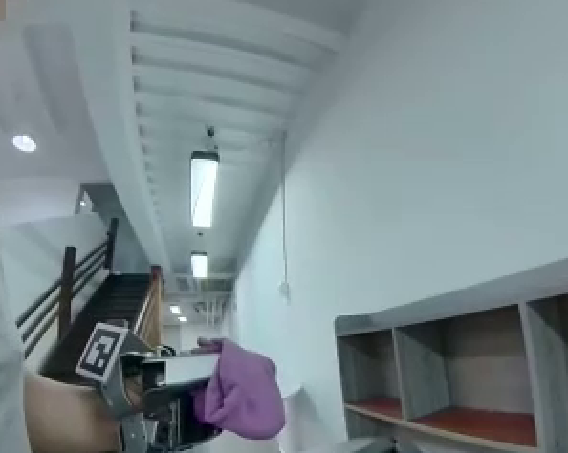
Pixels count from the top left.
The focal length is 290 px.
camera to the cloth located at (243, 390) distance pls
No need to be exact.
The estimated depth of the cloth located at (243, 390) from the camera is 26 cm.
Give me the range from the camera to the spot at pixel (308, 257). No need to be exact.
In this image, the depth of the spot at pixel (308, 257) is roughly 145 cm.
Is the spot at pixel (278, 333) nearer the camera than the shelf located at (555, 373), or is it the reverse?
The spot at pixel (278, 333) and the shelf located at (555, 373) differ in depth, and the closer of them is the shelf located at (555, 373).
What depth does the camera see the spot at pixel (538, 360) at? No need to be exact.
The z-distance from the camera to the spot at pixel (538, 360) is 23 cm.
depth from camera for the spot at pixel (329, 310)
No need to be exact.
In this image, the depth of the spot at pixel (329, 310) is roughly 116 cm.
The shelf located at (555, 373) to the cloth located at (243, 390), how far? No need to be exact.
The shelf located at (555, 373) and the cloth located at (243, 390) sit about 39 cm from each other.
